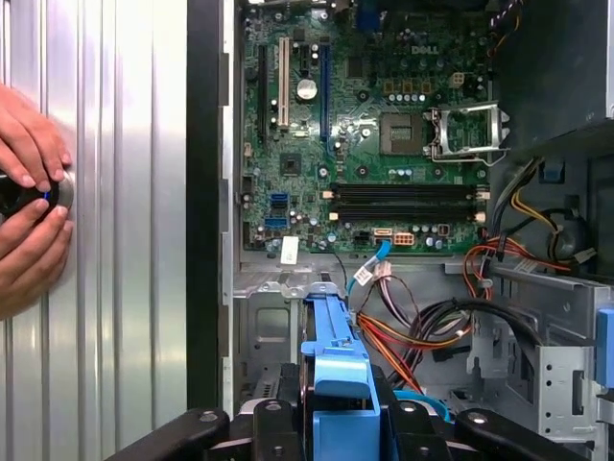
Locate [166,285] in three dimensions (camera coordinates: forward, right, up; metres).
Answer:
(0.400, -0.149, -0.053)

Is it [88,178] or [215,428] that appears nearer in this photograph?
[215,428]

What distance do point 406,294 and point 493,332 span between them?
8.7 cm

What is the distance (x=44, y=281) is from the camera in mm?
381

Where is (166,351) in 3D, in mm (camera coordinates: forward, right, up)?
(402, -150, -123)

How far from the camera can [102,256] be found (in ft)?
1.312

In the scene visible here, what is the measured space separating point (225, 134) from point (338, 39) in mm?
213

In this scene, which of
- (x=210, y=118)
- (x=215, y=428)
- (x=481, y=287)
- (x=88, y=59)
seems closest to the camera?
(x=215, y=428)

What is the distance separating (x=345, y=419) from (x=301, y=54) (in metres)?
0.343

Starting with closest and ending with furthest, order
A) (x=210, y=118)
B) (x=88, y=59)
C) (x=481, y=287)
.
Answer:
1. (x=210, y=118)
2. (x=481, y=287)
3. (x=88, y=59)

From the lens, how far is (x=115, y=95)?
396mm

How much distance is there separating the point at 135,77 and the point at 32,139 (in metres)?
0.117

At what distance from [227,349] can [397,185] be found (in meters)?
0.228

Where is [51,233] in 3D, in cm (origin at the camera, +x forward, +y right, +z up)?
(37.2, -25.3, 0.2)

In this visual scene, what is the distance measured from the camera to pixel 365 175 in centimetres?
37.5

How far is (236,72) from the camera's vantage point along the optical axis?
37.5 centimetres

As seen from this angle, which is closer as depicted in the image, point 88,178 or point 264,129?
point 264,129

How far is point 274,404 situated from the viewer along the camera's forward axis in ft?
0.362

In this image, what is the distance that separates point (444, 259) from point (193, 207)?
26.7 centimetres

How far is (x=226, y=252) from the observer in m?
0.229

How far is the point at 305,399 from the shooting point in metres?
0.122

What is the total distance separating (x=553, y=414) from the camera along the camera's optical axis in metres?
0.234

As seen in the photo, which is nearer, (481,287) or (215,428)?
(215,428)
